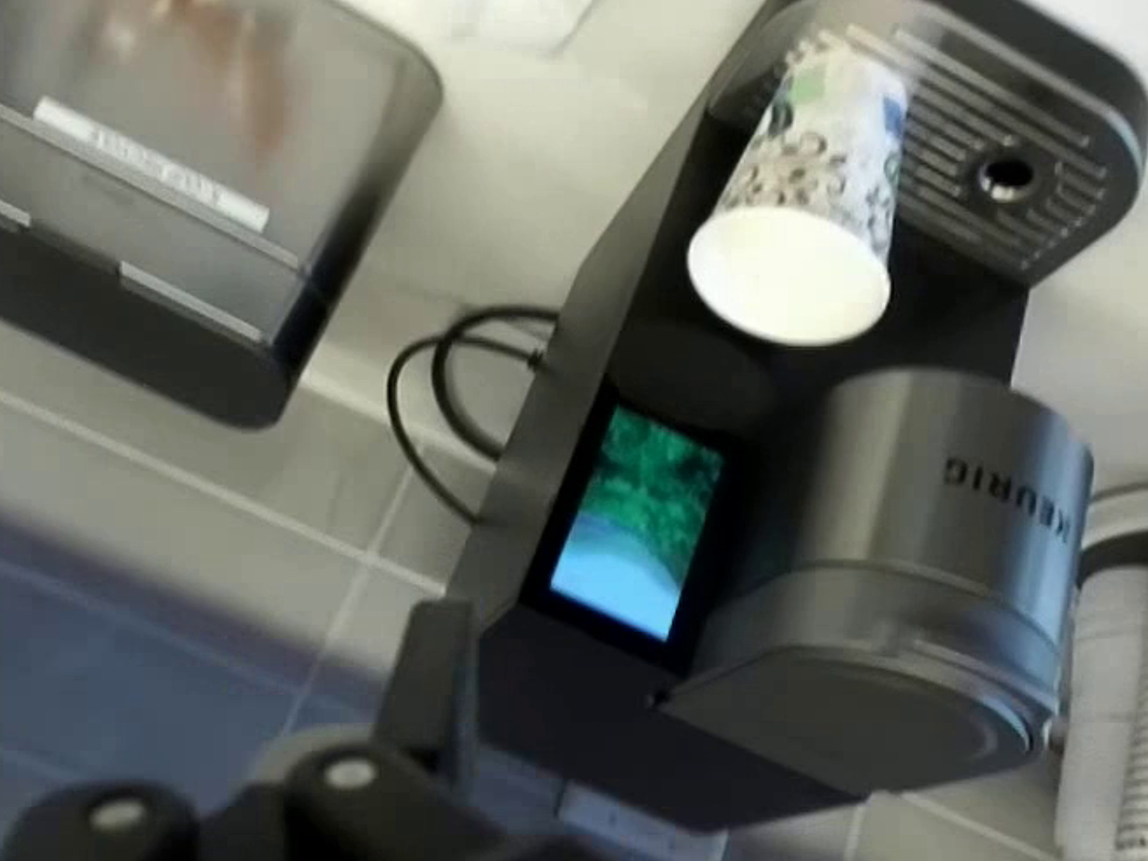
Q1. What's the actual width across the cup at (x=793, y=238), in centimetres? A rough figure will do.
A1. 7

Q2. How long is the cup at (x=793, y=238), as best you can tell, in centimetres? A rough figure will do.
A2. 13

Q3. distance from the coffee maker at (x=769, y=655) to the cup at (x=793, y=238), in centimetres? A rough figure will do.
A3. 18

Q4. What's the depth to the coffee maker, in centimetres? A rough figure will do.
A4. 48

